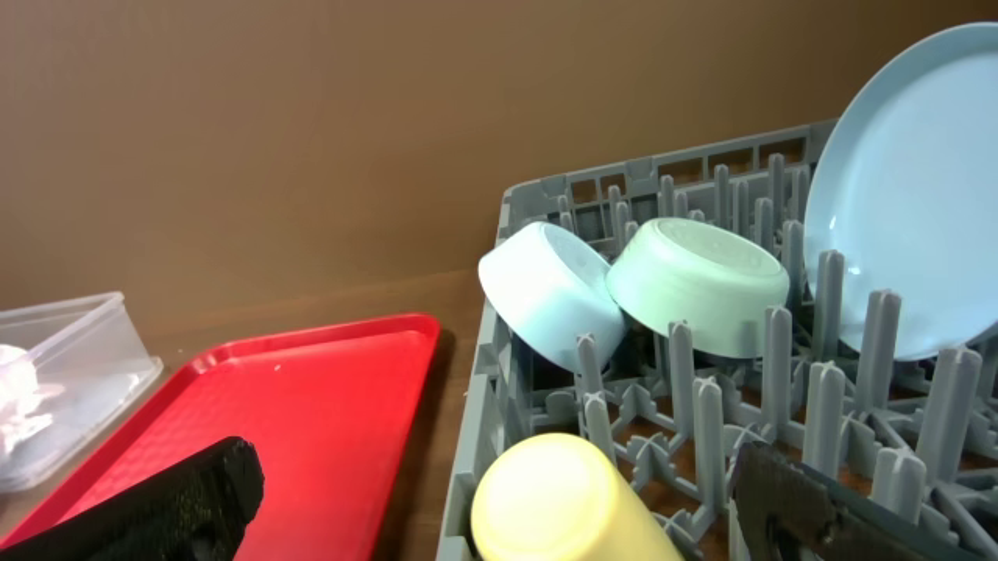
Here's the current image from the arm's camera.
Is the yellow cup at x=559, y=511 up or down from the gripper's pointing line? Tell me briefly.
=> Move the gripper down.
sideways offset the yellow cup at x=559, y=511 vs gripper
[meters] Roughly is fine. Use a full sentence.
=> Laterally, the yellow cup at x=559, y=511 lies away from the gripper tips by 0.02 m right.
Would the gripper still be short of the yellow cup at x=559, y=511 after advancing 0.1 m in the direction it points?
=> no
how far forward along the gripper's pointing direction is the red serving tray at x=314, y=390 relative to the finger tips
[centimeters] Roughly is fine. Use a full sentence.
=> In the gripper's forward direction, the gap from the tips to the red serving tray at x=314, y=390 measures 31 cm.
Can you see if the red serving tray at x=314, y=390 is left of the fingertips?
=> yes
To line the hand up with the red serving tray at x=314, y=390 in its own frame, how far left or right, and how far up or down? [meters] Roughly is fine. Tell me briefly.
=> It's 0.17 m left and 0.22 m down.
